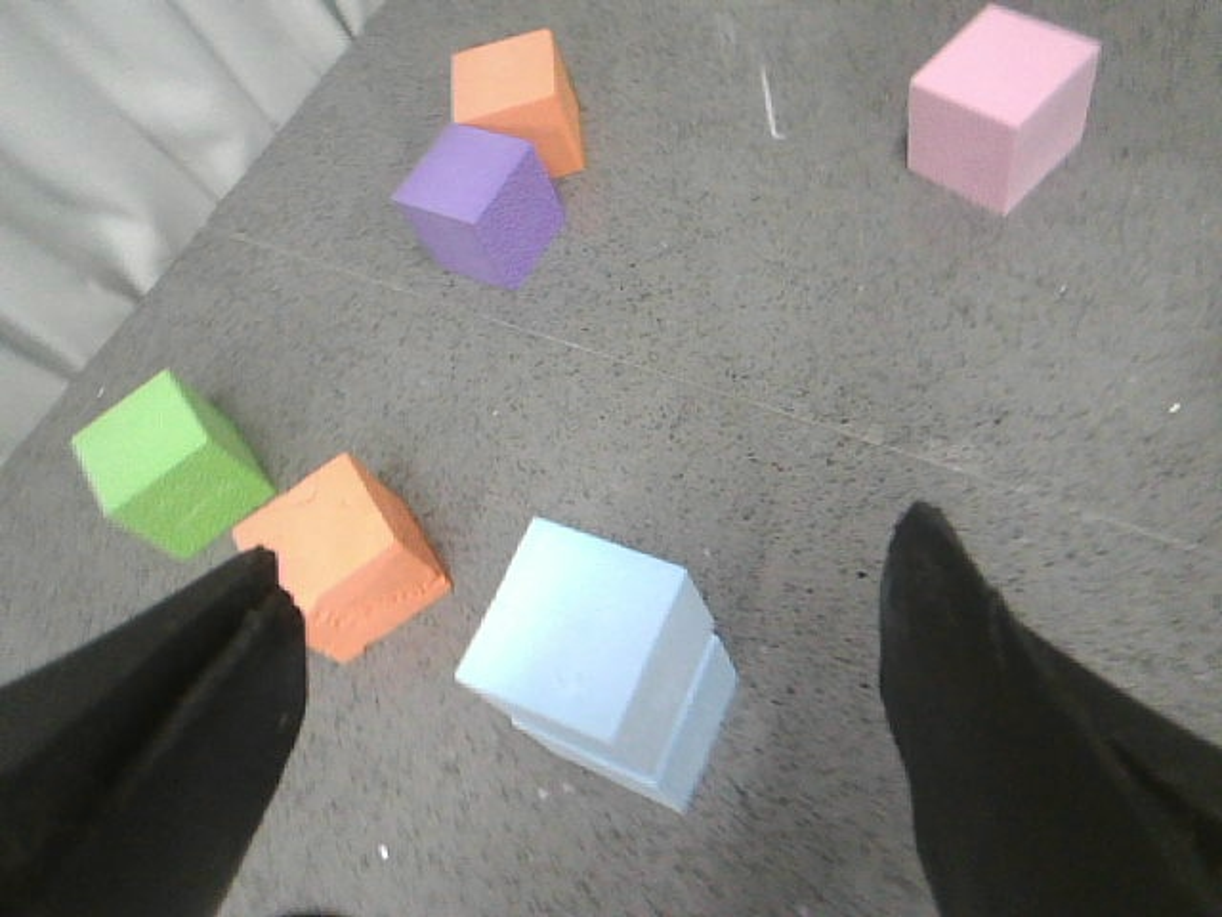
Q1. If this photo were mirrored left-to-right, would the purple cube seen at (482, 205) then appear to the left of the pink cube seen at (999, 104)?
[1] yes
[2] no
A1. 2

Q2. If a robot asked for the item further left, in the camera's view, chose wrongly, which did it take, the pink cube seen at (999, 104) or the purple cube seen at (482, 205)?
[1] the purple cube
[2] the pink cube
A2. 2

